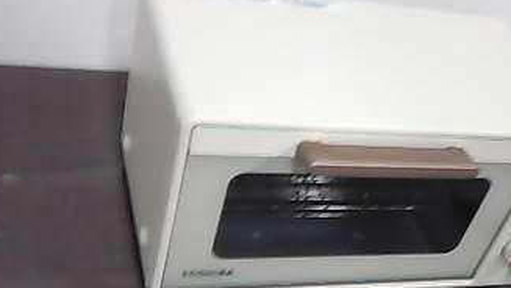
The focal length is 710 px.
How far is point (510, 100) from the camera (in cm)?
57.3
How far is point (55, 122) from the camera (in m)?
0.717
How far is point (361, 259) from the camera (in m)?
0.595
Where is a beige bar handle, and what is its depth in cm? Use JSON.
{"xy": [328, 160], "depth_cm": 46.5}
